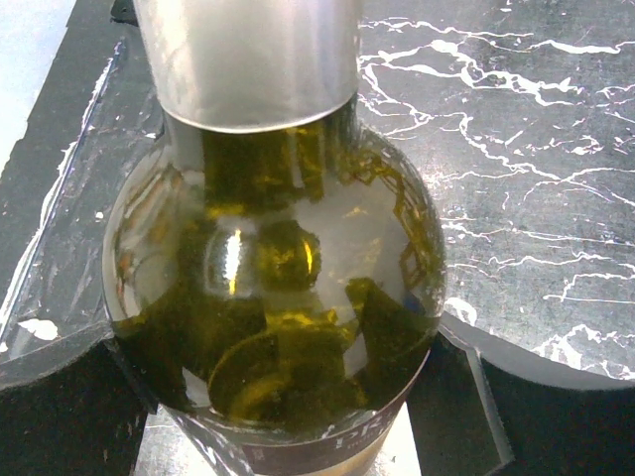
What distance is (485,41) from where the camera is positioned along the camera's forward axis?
1.169 ft

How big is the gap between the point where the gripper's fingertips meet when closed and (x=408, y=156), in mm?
207

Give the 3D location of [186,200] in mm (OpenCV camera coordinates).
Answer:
(-24, -7, 76)

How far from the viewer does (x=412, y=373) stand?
0.10m

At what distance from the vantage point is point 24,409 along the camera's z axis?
0.198 ft

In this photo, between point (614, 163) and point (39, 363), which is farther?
point (614, 163)

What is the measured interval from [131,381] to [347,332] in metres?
0.06

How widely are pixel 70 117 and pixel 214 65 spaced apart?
0.36 metres

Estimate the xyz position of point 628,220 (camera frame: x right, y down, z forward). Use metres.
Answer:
(0.206, -0.011, 0.297)

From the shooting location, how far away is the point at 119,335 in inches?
3.64

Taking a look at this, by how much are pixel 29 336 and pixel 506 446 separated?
0.32 metres

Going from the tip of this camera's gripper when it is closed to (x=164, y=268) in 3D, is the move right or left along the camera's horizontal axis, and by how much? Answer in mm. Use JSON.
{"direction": "left", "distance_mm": 17}

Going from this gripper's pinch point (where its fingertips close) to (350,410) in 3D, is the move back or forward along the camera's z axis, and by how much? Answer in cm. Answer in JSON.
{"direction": "back", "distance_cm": 6.1}

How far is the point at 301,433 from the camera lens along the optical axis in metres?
0.09

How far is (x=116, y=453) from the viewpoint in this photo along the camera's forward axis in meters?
0.09

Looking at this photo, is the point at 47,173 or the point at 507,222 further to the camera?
the point at 47,173

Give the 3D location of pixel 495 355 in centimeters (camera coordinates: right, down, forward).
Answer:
(3.5, 2.4, 8.8)

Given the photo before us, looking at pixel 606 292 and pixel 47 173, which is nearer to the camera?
pixel 606 292

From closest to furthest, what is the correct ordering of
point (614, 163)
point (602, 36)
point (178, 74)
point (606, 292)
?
point (178, 74) < point (606, 292) < point (614, 163) < point (602, 36)

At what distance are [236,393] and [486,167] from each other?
283 millimetres

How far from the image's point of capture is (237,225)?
0.07m

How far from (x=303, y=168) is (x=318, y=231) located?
0.01 m

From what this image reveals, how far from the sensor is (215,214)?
0.242 feet

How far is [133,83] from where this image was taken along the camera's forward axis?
36.3 cm

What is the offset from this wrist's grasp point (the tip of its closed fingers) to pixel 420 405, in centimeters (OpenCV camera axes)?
(3.9, 2.4, -3.2)

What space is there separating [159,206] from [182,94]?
0.02 m

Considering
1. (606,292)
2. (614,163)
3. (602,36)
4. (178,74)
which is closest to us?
(178,74)
